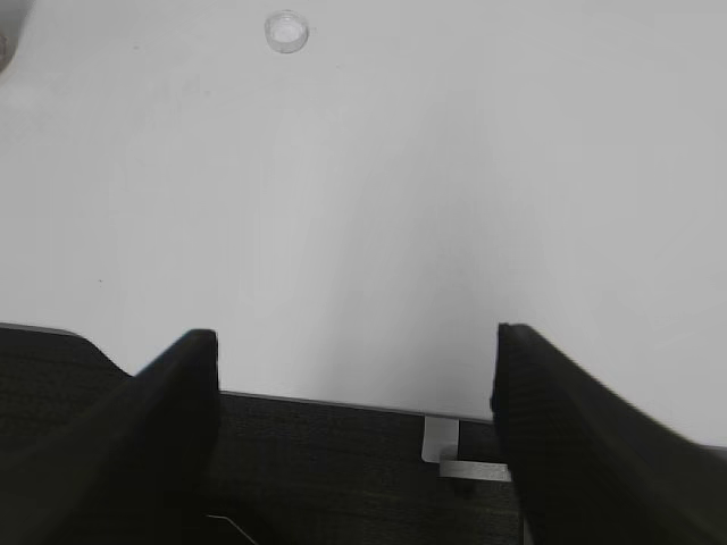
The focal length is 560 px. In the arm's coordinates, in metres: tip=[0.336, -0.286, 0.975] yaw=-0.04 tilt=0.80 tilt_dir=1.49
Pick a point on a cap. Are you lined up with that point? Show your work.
Cap: pixel (286, 30)
Spot straight below the gripper: (330, 455)
Offset right in the picture ≈ -0.038 m
Offset up in the picture ≈ 0.279 m
Picture right, in the arm's axes = (cos(yaw), sin(yaw)) = (cos(-0.04), sin(-0.04)) = (0.999, -0.040)
Picture up, in the arm's axes = (-sin(yaw), cos(yaw)) = (0.040, 0.999)
Move = offset right × picture right + offset up × picture up = -0.038 × (0.999, -0.040) + 0.279 × (0.040, 0.999) = (-0.027, 0.280) m
New position = tip + move = (0.336, -0.286) + (-0.027, 0.280) = (0.309, -0.006) m
Distance to move = √((-0.027)² + 0.280²) = 0.281 m
Lined up (within 0.02 m)? 0.281 ≥ 0.02, so no
